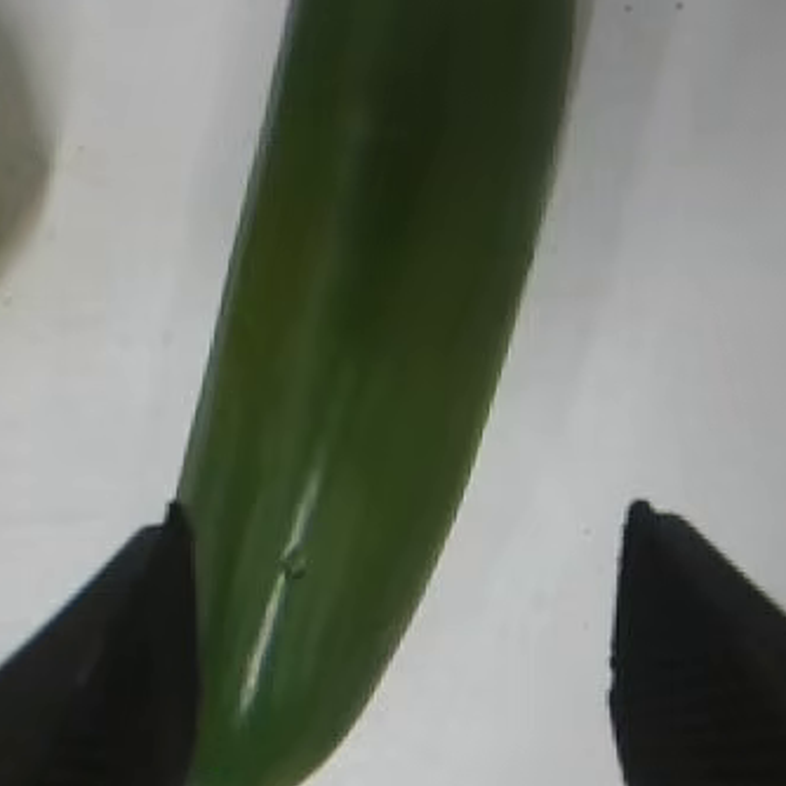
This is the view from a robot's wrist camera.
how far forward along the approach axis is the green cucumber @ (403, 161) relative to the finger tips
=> 2.7 in.
